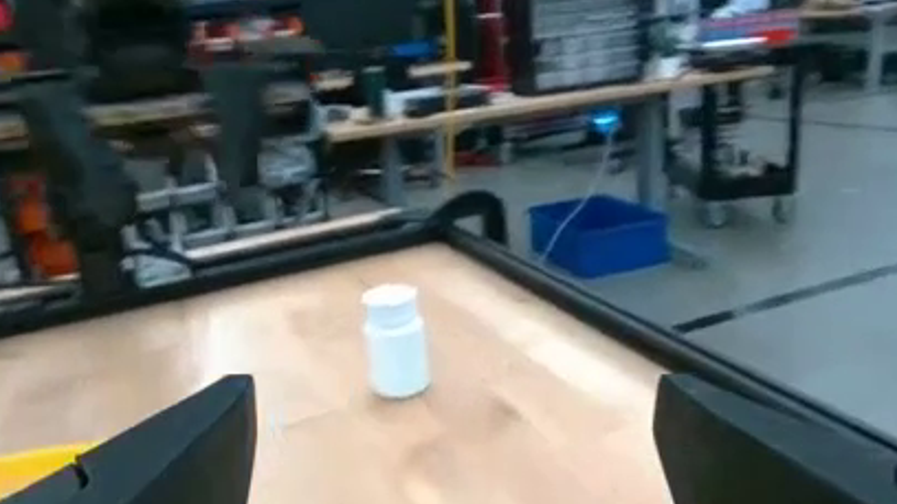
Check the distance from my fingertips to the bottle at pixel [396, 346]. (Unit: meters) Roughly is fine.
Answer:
0.37 meters
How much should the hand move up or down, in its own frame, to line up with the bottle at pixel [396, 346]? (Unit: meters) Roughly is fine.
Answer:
down by 0.15 meters
